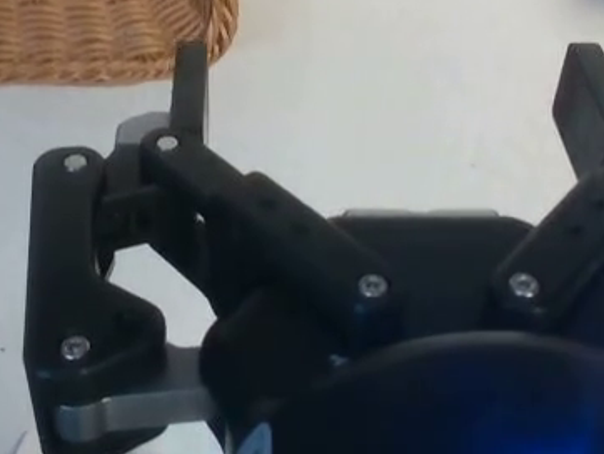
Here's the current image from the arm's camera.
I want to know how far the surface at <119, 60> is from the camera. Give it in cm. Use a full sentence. The surface at <119, 60> lies at roughly 53.2 cm from the camera.
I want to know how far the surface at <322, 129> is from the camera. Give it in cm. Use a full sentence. The surface at <322, 129> lies at roughly 64.8 cm from the camera.
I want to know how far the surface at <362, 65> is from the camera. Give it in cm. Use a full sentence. The surface at <362, 65> lies at roughly 61.5 cm from the camera.
